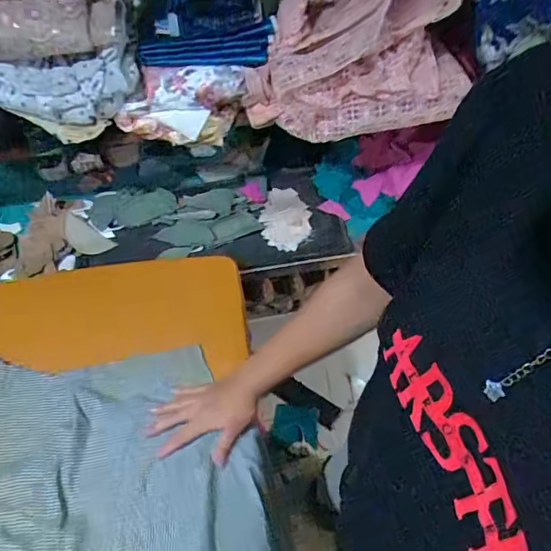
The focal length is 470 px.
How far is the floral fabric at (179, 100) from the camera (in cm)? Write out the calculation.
Edge pixels: (124, 104), (240, 107)
Physical size ≈ 17.7 cm
Size in the image = √((240 − 124)² + (107 − 104)²) = 116 px
Distance = focal length × physical size / size in the image = 470 × 17.7 / 116 = 71.7 cm
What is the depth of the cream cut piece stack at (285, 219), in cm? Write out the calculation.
Edge pixels: (288, 188), (288, 252)
Physical size ≈ 12.6 cm
Size in the image = 252 − 188 = 64 px
Distance = focal length × physical size / size in the image = 470 × 12.6 / 64 = 92.5 cm
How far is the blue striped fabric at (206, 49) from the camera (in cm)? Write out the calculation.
Edge pixels: (139, 62), (273, 35)
Physical size ≈ 19.6 cm
Size in the image = √((273 − 139)² + (62 − 35)²) = 137 px
Distance = focal length × physical size / size in the image = 470 × 19.6 / 137 = 67.2 cm
